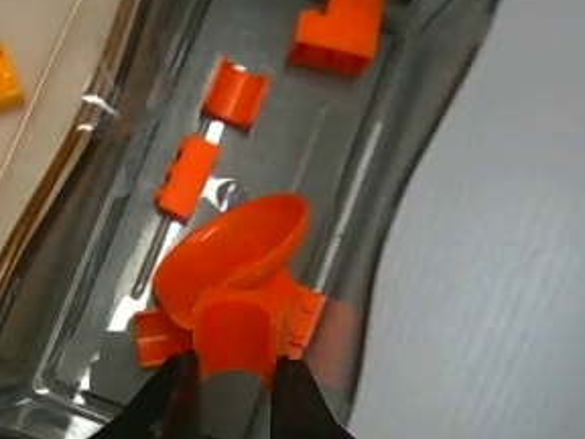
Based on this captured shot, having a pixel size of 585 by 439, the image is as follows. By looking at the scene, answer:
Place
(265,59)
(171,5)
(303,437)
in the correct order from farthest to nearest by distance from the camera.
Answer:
(265,59) > (171,5) > (303,437)

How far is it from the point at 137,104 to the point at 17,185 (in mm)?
44

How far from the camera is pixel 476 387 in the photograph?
0.802 feet

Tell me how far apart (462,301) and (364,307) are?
2.61 inches

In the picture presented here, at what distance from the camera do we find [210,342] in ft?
0.477

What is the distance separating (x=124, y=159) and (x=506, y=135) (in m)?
0.122

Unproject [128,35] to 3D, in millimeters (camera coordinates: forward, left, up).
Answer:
(194, 40, 44)

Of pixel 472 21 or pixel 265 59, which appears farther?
pixel 265 59

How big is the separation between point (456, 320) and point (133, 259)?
3.96 inches

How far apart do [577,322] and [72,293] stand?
15.8 cm

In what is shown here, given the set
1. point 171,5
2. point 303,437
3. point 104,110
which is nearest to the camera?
point 303,437

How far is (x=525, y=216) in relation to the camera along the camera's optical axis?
257mm

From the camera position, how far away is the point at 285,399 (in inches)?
4.63

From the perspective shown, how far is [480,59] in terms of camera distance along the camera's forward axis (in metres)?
0.263

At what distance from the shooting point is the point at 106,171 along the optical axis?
211 mm

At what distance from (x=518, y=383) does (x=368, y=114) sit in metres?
0.096

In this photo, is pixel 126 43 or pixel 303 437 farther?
pixel 126 43

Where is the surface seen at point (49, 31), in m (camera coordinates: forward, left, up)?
(0.237, 0.072, 0.055)

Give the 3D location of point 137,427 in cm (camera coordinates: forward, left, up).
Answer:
(10.4, 2.1, -2.8)

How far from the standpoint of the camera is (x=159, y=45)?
8.81 inches

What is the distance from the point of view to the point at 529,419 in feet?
0.806

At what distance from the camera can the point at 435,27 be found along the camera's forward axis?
23.8cm

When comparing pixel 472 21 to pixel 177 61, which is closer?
pixel 472 21
